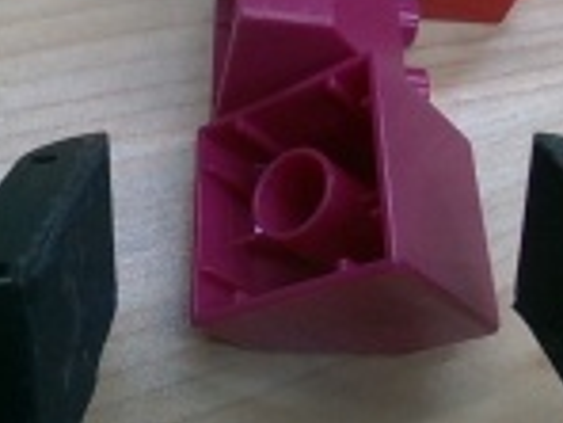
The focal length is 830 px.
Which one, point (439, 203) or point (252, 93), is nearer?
point (439, 203)

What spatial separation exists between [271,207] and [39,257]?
0.043m

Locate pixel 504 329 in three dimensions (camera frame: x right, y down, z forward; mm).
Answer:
(34, 18, 131)

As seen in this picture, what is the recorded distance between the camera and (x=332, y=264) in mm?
104

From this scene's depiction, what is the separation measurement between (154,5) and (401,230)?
0.074 meters

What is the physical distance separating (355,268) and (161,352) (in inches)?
1.41

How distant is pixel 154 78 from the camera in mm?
139

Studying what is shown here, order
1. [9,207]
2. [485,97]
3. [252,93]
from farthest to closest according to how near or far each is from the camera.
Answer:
[485,97] > [252,93] > [9,207]

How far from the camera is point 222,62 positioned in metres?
0.127

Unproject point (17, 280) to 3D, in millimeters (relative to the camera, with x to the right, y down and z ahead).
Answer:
(-22, 6, 68)

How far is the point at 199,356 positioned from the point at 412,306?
39mm

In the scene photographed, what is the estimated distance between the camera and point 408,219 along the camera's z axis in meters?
0.095

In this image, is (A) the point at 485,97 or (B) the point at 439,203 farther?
(A) the point at 485,97

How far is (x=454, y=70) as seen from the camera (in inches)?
6.02

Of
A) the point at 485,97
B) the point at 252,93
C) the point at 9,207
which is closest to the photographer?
the point at 9,207

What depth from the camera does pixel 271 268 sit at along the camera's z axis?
0.386ft

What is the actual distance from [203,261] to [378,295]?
0.029 metres

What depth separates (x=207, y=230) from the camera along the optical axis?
118 millimetres

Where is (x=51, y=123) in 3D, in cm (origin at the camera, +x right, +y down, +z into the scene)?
(-3.7, -1.4, 13.1)

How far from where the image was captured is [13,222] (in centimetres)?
7.7

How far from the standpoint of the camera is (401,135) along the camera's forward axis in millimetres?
94

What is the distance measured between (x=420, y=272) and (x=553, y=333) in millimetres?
16

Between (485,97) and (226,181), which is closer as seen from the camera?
(226,181)
